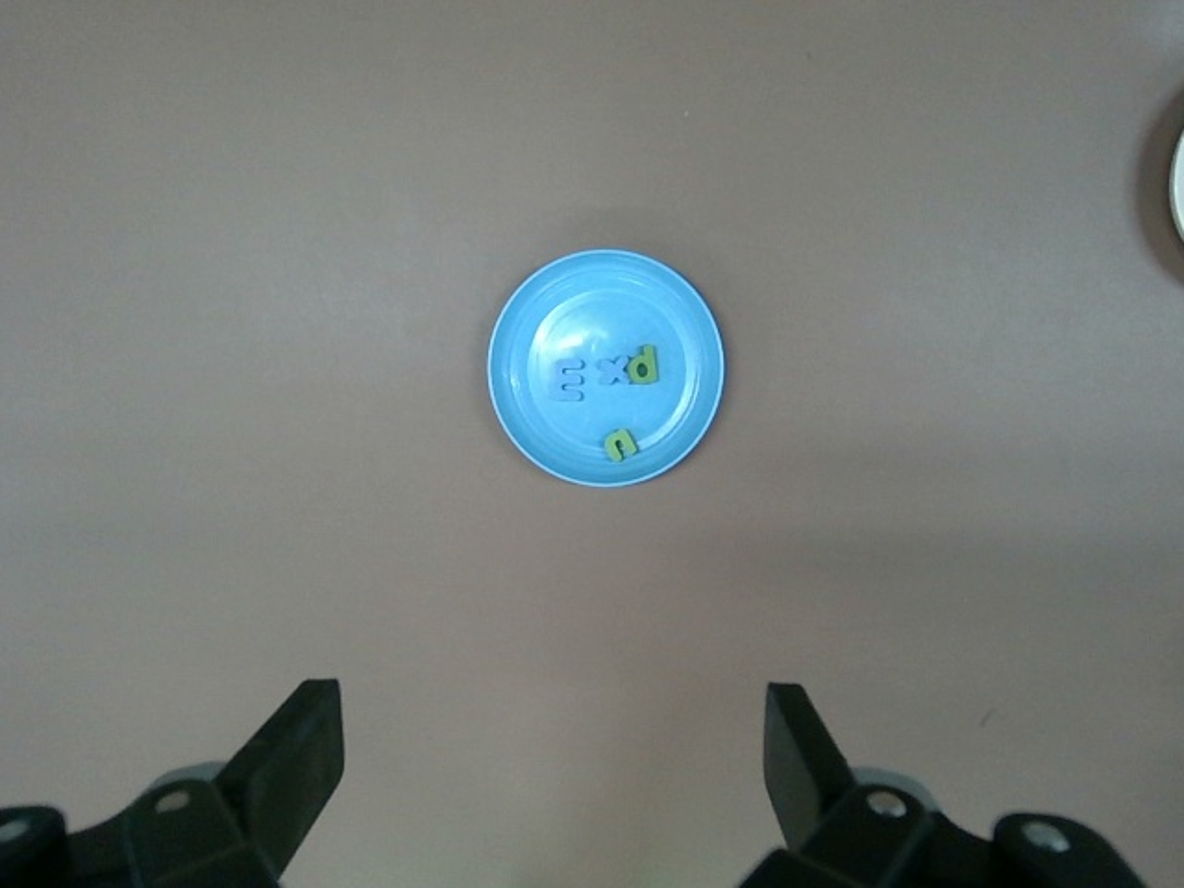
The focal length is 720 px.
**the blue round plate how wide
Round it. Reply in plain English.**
The blue round plate has a width of 20 cm.

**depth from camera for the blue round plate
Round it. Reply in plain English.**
The scene depth at the blue round plate is 62 cm.

